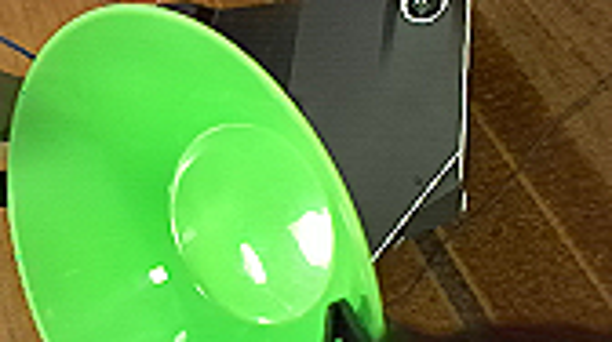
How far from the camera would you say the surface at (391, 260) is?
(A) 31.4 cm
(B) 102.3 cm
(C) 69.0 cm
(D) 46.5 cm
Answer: C
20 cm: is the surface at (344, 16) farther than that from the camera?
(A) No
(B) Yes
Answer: B
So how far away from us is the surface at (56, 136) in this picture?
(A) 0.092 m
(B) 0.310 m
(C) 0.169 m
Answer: C
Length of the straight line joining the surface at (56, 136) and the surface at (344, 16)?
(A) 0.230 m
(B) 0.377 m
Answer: B
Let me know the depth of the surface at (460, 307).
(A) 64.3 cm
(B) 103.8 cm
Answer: A
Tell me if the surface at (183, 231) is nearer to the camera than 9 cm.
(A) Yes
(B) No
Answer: B
